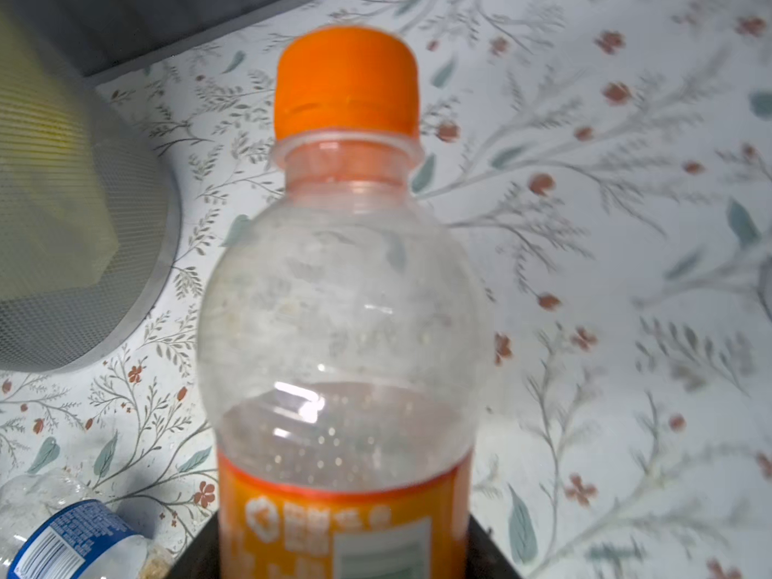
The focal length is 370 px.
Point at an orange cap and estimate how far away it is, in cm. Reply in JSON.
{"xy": [347, 74], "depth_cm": 7.0}
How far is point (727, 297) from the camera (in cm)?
19.5
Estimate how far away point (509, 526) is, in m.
0.196
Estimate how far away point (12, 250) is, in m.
0.210
